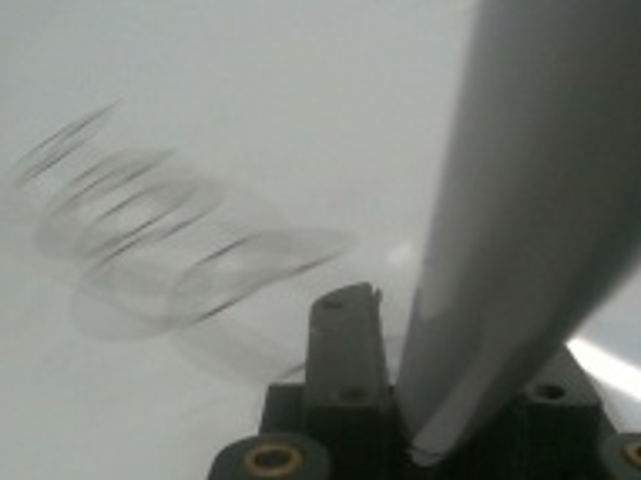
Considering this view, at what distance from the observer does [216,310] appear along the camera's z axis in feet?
0.494

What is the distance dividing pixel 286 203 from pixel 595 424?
91 millimetres

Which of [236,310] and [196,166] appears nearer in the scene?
[236,310]

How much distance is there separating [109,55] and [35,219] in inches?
1.90

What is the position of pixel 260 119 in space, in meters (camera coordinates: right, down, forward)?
(-0.013, -0.026, 0.165)

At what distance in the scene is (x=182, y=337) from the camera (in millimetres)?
153

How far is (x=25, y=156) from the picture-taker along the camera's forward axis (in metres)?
0.205

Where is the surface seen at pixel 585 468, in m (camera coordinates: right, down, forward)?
(0.027, 0.024, 0.072)

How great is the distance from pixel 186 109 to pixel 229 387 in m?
0.072

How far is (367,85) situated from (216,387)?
0.225 ft

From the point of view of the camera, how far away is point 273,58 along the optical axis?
17.0cm

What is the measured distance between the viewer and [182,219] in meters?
0.166

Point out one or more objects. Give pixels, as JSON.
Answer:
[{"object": "grey marker", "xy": [619, 119]}]

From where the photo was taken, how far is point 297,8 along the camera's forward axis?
0.173 m

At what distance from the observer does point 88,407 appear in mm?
158

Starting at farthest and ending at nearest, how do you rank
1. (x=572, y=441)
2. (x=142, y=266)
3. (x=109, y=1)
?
(x=109, y=1) > (x=142, y=266) > (x=572, y=441)

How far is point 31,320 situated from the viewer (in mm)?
178

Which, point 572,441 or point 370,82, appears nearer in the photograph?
point 572,441
